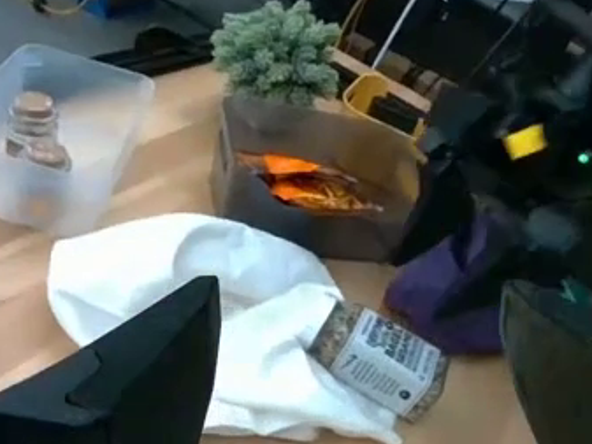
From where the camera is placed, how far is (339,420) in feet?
1.213

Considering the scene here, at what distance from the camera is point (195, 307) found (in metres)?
0.090

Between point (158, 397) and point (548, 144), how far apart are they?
12.60 inches

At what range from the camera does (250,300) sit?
423 millimetres

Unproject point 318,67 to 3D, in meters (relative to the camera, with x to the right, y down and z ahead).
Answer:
(0.025, -0.170, 0.620)

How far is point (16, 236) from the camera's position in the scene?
17.35 inches

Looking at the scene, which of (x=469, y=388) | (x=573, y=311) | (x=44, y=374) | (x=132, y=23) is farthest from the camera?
(x=132, y=23)

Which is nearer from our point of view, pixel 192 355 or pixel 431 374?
pixel 192 355

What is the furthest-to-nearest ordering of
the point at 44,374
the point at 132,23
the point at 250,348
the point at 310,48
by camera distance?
the point at 132,23 > the point at 310,48 > the point at 250,348 > the point at 44,374

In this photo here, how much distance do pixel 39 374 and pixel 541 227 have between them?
29.2cm

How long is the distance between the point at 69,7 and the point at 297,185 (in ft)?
9.665

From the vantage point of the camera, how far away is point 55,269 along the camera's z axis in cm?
38.1

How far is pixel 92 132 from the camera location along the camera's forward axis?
566 mm

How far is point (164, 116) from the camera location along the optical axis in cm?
64.3

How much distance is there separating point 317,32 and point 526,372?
0.572 metres

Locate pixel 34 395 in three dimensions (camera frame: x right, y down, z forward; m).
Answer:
(-0.029, 0.019, 0.063)

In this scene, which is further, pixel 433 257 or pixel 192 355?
pixel 433 257

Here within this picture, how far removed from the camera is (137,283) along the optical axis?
36.5 cm

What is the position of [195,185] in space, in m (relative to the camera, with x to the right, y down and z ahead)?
(-0.100, -0.037, 0.567)

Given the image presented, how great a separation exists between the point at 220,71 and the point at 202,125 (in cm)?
6.6

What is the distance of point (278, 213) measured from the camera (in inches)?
19.14

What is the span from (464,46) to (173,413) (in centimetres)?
120.8
